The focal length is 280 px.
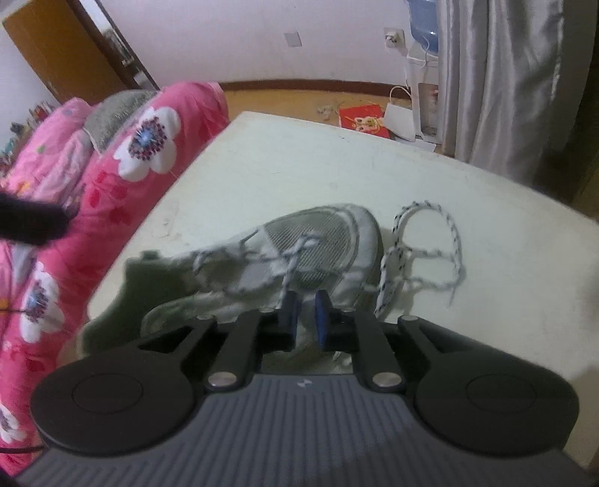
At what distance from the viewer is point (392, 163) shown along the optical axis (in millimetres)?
269

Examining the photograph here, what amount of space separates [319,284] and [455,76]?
2.522 ft

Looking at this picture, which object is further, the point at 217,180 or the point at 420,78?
the point at 420,78

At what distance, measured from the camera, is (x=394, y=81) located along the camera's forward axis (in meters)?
1.11

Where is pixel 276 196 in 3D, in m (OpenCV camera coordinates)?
(-0.029, -0.038, 0.297)

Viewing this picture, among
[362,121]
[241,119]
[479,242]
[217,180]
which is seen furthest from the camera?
[362,121]

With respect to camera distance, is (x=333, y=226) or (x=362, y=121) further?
(x=362, y=121)

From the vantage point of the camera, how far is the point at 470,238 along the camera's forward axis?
208 mm

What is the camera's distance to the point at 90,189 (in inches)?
25.06

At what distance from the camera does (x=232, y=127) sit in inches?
15.56

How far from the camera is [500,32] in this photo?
356 millimetres

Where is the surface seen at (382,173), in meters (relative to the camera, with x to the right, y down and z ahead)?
(0.078, -0.059, 0.267)

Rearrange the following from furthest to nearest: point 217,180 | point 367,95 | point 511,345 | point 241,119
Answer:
point 367,95, point 241,119, point 217,180, point 511,345

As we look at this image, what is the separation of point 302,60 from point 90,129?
107.9 centimetres

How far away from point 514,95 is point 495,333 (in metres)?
0.45

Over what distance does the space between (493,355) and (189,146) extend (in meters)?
0.87

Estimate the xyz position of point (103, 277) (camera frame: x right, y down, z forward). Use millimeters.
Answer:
(-588, 133, 657)

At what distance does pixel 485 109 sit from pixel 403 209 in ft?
1.91

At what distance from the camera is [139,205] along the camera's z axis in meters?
0.70

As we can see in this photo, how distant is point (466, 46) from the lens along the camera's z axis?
1.578 feet

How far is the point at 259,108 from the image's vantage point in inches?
57.59

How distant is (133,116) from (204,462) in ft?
3.29

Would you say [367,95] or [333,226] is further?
[367,95]
